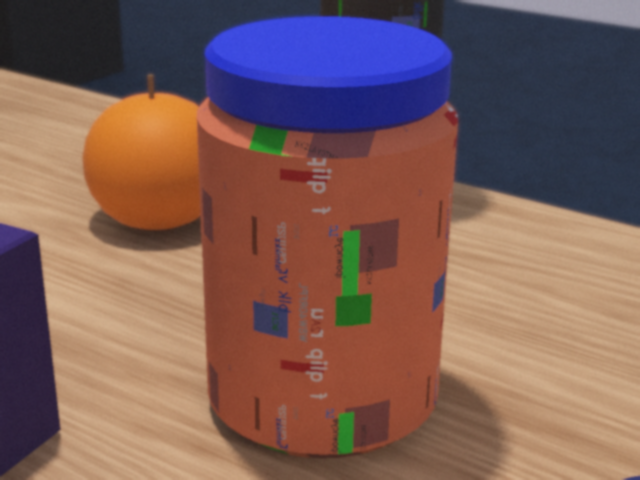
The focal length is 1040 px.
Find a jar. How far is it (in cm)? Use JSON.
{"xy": [325, 230], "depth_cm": 27.3}
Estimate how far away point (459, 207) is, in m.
0.48
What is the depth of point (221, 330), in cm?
30.4
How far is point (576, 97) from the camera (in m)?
3.74
